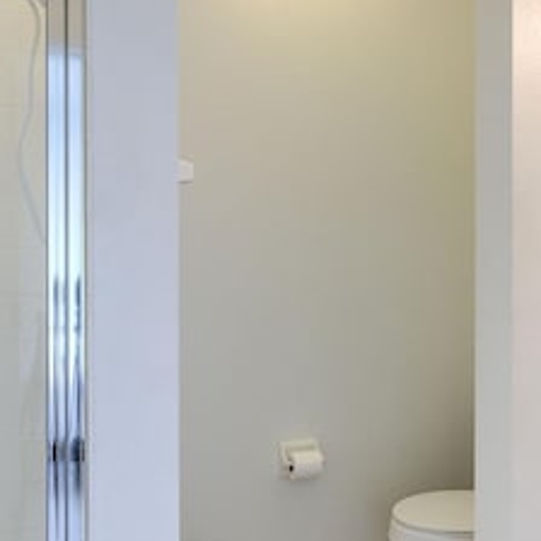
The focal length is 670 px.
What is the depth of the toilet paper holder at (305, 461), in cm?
240.4
